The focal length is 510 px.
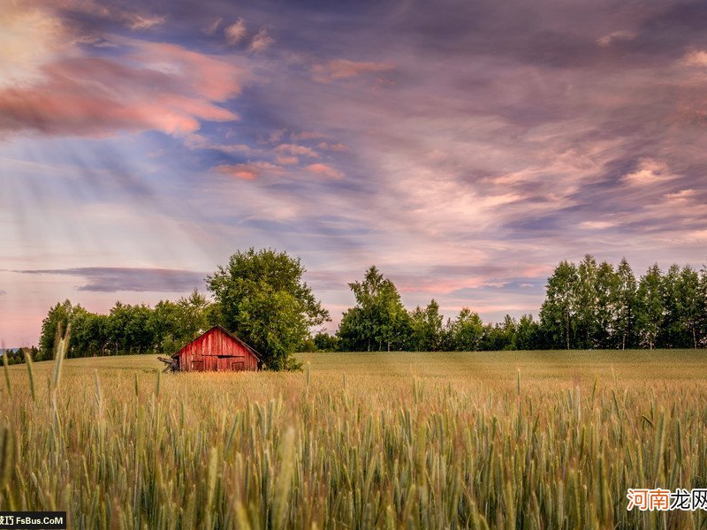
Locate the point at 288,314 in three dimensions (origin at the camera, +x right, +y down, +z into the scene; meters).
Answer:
(-4.93, 3.83, 38.71)

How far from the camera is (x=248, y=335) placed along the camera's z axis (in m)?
39.4

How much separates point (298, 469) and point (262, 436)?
53 centimetres

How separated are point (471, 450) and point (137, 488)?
59.9 inches

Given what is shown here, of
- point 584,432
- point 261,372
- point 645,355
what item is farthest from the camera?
point 645,355

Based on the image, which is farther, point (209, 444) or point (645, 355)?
point (645, 355)

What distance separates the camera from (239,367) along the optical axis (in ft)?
126

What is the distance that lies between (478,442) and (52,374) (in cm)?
207

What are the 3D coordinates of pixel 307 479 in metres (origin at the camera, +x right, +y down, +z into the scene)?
(-0.20, 0.90, 2.15)

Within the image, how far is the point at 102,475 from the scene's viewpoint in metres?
2.46

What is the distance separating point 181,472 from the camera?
228 centimetres

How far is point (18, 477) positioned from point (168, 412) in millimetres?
2198

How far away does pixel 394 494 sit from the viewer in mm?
2235

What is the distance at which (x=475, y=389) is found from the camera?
8113 millimetres

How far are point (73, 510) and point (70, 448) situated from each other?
1.40m

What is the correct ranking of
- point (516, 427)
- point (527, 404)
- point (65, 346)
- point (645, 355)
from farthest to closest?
point (645, 355)
point (527, 404)
point (516, 427)
point (65, 346)

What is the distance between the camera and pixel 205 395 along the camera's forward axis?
8340 millimetres

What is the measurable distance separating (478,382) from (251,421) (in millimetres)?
11391

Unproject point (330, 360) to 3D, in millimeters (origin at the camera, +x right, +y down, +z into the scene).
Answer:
(-2661, 11316, 59938)

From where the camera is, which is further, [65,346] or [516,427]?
[516,427]

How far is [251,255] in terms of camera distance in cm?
4525

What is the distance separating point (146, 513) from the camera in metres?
1.97
